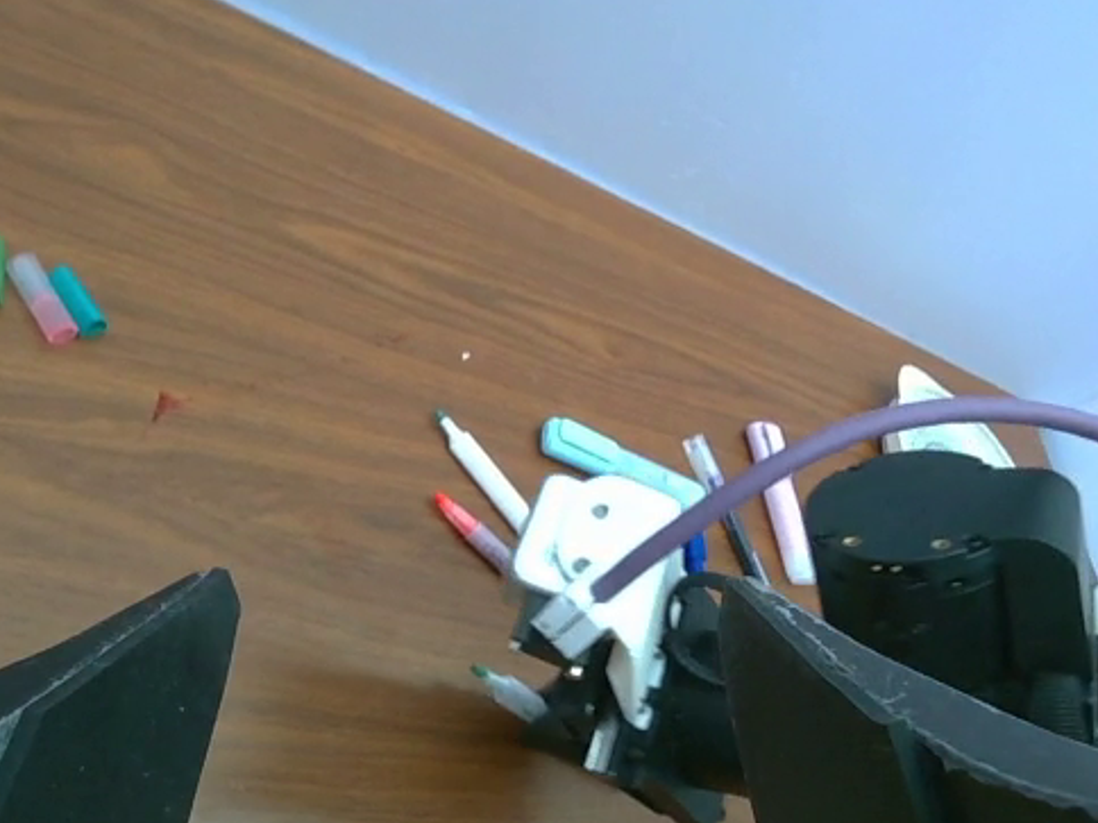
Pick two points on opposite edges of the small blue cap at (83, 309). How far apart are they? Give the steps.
True size: about 3.4 cm
Edges: (59, 268), (99, 337)
Apparent size = sqrt((99 - 59)^2 + (337 - 268)^2) = 80 px
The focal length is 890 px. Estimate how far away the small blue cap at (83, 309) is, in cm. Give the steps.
Depth = focal length * true size / apparent size = 890 * 3.4 / 80 = 37.8 cm
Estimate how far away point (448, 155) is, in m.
0.585
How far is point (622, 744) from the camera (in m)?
0.289
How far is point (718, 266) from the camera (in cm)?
71.9
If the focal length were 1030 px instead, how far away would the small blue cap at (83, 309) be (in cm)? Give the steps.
Depth = focal length * true size / apparent size = 1030 * 3.4 / 80 = 43.8 cm
